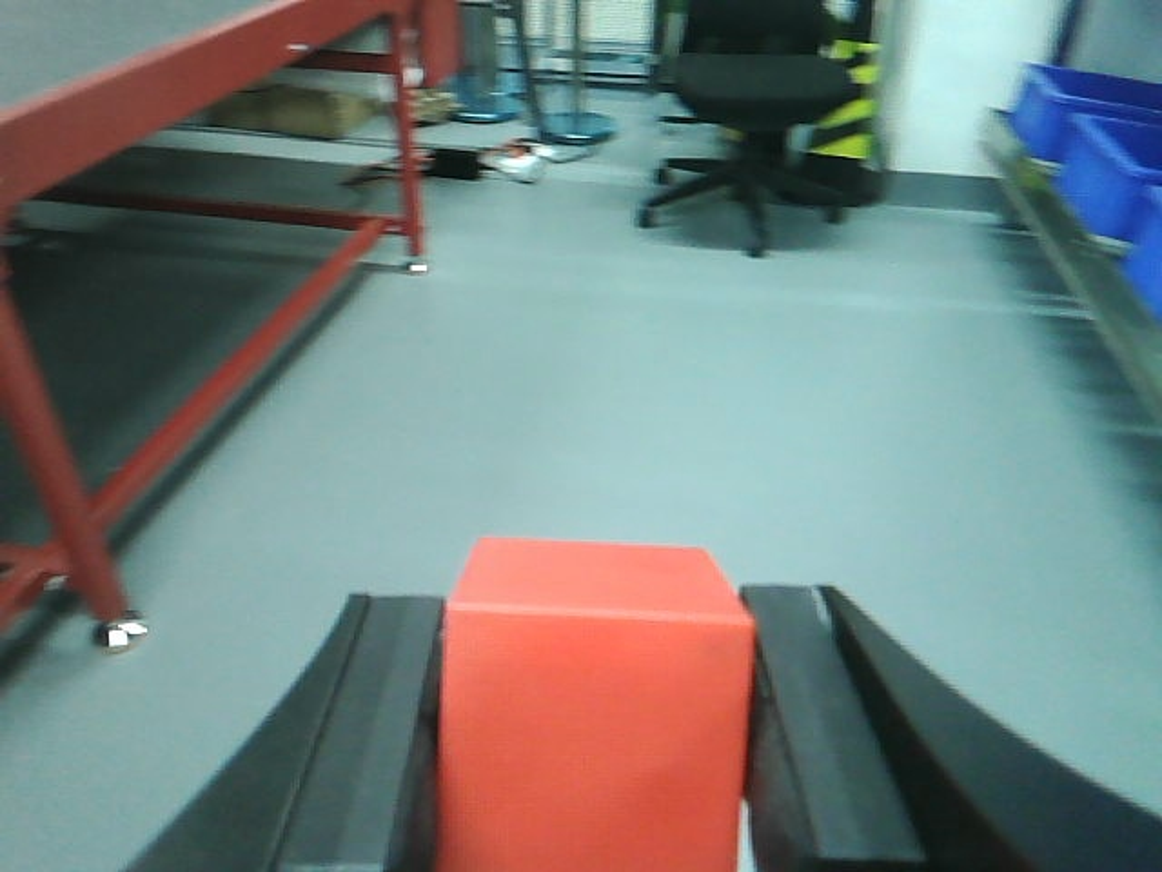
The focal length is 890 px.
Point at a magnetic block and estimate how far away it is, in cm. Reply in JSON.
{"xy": [594, 689], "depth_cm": 9.4}
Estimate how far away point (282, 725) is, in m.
0.088
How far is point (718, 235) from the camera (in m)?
2.643
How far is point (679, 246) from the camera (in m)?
2.583
